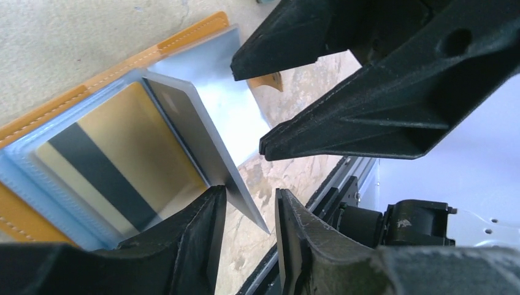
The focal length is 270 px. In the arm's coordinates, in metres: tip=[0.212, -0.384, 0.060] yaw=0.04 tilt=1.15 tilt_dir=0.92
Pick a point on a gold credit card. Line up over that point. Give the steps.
Gold credit card: at (116, 160)
Going straight down, the gripper lands at: (203, 184)
Offset right in the image ≈ -0.054 m
Offset up in the image ≈ 0.019 m
Image right, in the arm's axes = (cos(yaw), sin(yaw)) = (cos(0.04), sin(0.04)) = (0.999, 0.040)
Image up, in the arm's axes = (-sin(yaw), cos(yaw)) = (-0.040, 0.999)
Move = offset right · image right + offset up · image up = -0.054 · (0.999, 0.040) + 0.019 · (-0.040, 0.999) = (-0.055, 0.017) m
New position = tip + move = (0.212, -0.384) + (-0.055, 0.017) = (0.157, -0.367) m
Distance to move = √((-0.055)² + 0.017²) = 0.058 m
Already lined up (within 0.02 m)? 0.058 ≥ 0.02, so no
